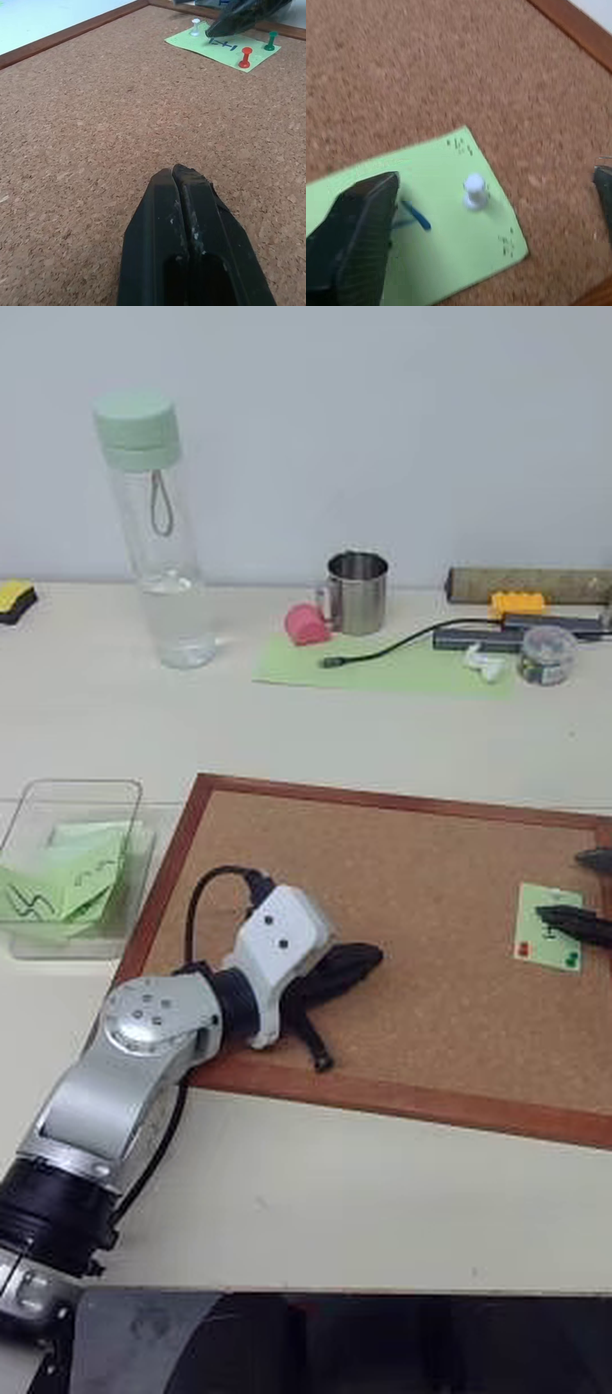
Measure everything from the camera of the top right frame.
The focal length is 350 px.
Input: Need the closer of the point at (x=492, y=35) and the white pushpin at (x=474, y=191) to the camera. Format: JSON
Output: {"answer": "white pushpin at (x=474, y=191)"}
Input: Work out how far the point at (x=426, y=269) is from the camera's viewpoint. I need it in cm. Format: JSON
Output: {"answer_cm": 9.9}
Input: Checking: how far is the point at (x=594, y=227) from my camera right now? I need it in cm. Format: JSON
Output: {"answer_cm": 10.8}
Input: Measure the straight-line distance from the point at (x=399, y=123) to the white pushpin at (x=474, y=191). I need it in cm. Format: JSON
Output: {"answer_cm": 4.3}
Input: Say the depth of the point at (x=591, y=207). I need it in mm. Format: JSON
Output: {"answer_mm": 112}
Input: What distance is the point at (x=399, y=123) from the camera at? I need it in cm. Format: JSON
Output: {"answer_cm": 12.8}
